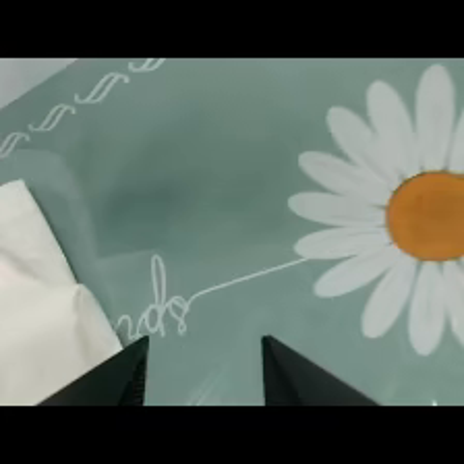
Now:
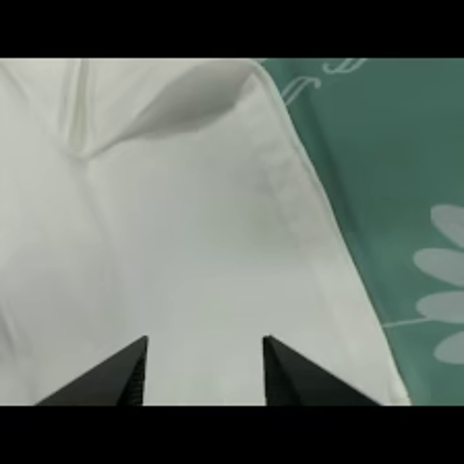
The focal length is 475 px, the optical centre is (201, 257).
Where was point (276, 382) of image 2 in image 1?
on the gripper
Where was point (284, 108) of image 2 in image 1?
moved
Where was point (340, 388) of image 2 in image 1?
on the gripper
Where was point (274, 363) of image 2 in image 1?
on the gripper
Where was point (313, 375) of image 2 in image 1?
on the gripper
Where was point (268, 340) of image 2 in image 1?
on the gripper
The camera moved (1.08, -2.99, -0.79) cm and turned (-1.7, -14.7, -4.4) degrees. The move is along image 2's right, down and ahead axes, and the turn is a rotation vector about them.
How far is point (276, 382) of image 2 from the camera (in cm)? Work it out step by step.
Match in image 1: it moves with the camera, so can't triangulate
Depth ≈ 17.3 cm
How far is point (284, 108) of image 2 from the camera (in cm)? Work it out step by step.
Match in image 1: it moved, so can't triangulate
Depth ≈ 22.3 cm
